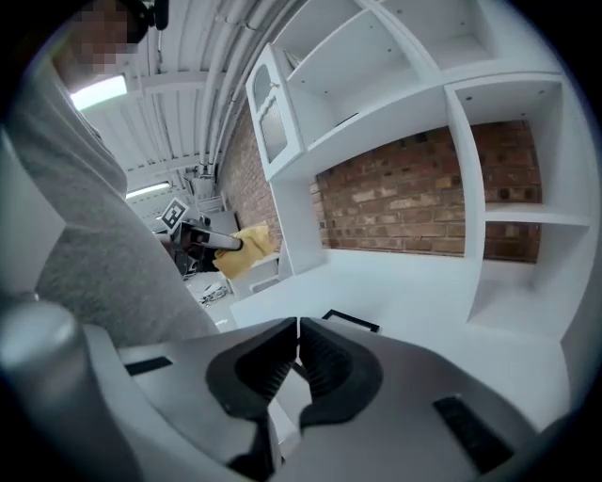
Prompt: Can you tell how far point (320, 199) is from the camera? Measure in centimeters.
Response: around 86 cm

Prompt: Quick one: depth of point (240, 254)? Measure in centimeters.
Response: around 27 cm

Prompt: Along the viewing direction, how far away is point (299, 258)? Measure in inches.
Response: around 31 in

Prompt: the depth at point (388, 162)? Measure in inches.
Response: around 19 in

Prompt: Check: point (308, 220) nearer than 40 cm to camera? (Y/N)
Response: N

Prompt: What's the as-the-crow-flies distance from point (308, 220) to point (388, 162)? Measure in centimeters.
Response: around 50 cm

